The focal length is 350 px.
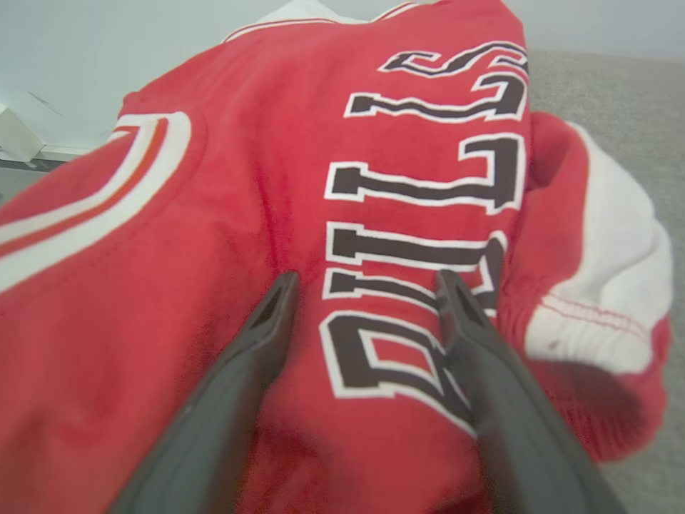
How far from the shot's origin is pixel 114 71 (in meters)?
0.486

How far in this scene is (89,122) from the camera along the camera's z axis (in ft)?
1.930

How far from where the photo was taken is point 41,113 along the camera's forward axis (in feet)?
1.967

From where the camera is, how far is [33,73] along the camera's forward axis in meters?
0.522

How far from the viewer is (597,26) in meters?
0.295

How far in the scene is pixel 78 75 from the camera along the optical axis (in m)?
0.508

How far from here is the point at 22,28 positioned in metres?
0.459

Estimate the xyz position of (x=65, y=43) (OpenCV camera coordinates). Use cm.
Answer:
(-36.9, -28.5, 46.5)

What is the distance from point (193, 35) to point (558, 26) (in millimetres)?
388

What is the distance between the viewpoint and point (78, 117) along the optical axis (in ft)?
1.914

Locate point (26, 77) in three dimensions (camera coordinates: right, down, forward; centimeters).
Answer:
(-48.4, -27.5, 53.3)

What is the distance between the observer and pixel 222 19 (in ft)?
1.249

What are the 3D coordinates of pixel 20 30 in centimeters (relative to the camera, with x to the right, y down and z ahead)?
(-43.3, -30.5, 46.4)
